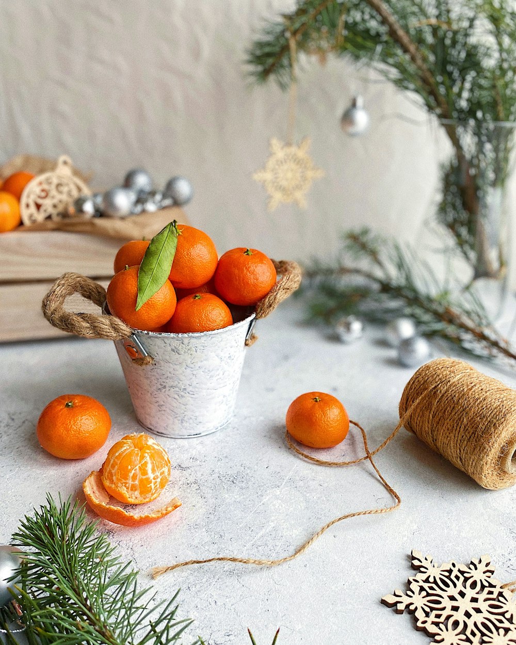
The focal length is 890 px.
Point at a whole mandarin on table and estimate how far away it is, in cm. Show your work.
Pixel: (73, 426)
Edge pixels: (36, 435), (110, 418)
Size in pixels = √((110 − 36)² + (435 − 418)²) = 76 px
Actual size ≈ 6.0 cm
Depth = focal length × actual size / size in pixels = 890 × 6.0 / 76 = 70.3 cm
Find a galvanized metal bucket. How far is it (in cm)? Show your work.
Pixel: (172, 360)
Edge pixels: (44, 314), (241, 370)
Size in pixels = √((241 − 44)² + (370 − 314)²) = 205 px
Actual size ≈ 16.9 cm
Depth = focal length × actual size / size in pixels = 890 × 16.9 / 205 = 73.4 cm
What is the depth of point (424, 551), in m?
0.645
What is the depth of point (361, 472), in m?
0.724
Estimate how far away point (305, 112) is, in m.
1.074
